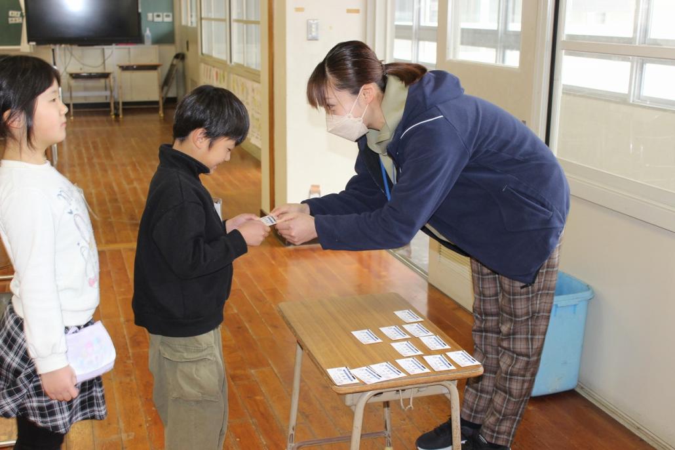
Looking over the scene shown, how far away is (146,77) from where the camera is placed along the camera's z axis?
10812 millimetres

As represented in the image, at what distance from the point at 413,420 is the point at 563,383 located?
0.61 metres

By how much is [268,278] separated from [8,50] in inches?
229

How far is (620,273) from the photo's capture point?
2.59 metres

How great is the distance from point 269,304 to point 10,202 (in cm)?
232

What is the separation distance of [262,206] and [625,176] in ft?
10.6

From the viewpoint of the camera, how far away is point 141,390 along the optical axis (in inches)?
112

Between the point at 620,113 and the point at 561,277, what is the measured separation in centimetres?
68

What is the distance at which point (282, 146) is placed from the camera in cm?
467

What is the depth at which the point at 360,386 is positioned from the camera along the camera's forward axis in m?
1.55

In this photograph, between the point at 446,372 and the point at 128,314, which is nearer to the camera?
the point at 446,372

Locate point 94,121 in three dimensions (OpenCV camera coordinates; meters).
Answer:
(-3.28, -1.39, 9.75)

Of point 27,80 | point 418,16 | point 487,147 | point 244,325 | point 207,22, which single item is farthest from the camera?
point 207,22

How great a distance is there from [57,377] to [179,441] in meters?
0.41

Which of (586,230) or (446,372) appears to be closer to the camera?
(446,372)

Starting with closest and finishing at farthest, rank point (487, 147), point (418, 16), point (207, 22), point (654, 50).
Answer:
point (487, 147)
point (654, 50)
point (418, 16)
point (207, 22)

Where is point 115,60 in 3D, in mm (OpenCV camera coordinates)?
(-3304, -2438, 10727)

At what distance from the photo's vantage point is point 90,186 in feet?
20.3

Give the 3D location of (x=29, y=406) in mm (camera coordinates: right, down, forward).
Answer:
(-700, 411, 1640)

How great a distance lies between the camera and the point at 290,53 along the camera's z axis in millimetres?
4422

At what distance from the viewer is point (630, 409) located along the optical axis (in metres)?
2.59

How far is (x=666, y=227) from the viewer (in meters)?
2.32
